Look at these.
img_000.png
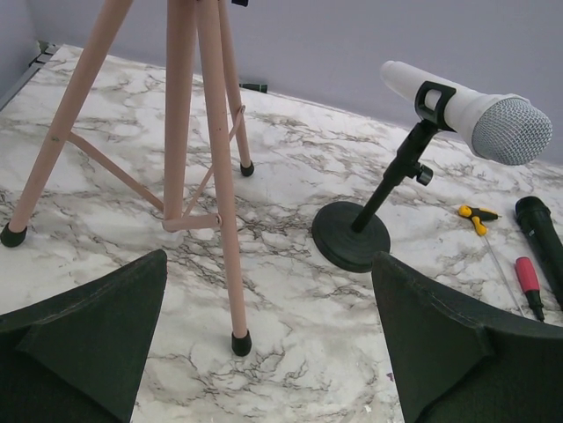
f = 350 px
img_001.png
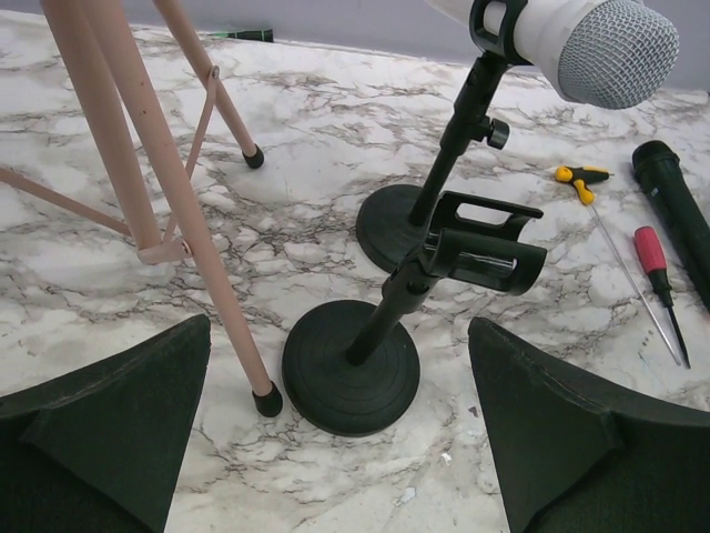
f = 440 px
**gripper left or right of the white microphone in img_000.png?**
left

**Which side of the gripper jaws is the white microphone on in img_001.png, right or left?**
right

